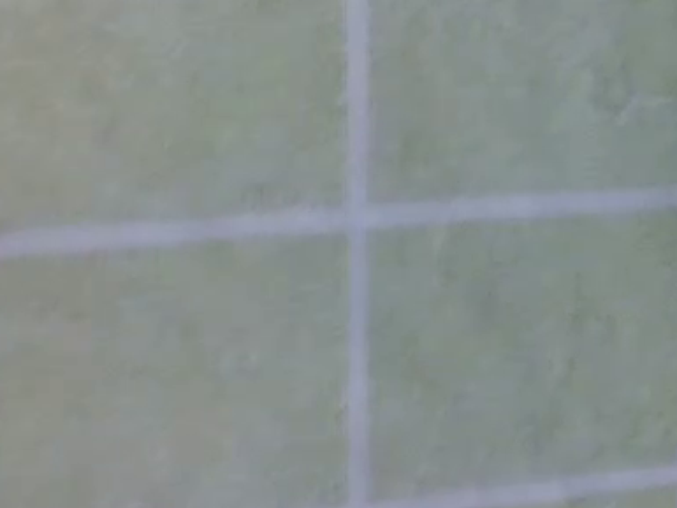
### Give the depth of the spot at (393, 206) relative to the camera.
a: 21.0 centimeters b: 12.2 centimeters
a

### what is distance between the spot at (393, 206) and the spot at (125, 306)
a: 3.6 centimeters b: 24.4 centimeters c: 12.9 centimeters d: 6.9 centimeters
a

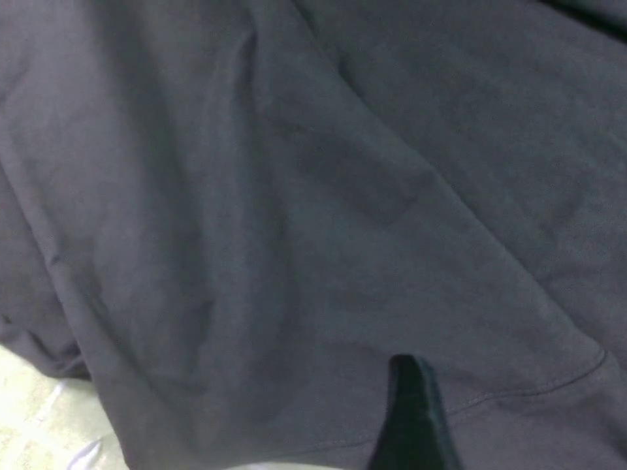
### Give the depth of the spot at (52, 404) relative to the camera.
a: 15.8 centimeters b: 26.8 centimeters c: 9.3 centimeters
b

### what is distance between the spot at (624, 121) and the spot at (168, 92)
a: 22.9 centimeters b: 9.8 centimeters c: 15.0 centimeters
a

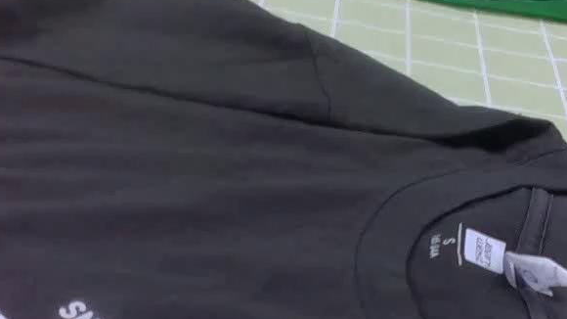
### Give the depth of the spot at (290, 228) relative to the camera.
a: 18.3 centimeters b: 38.8 centimeters
b

### what is distance between the spot at (511, 172) and the spot at (59, 160)
a: 21.7 centimeters b: 46.4 centimeters
a

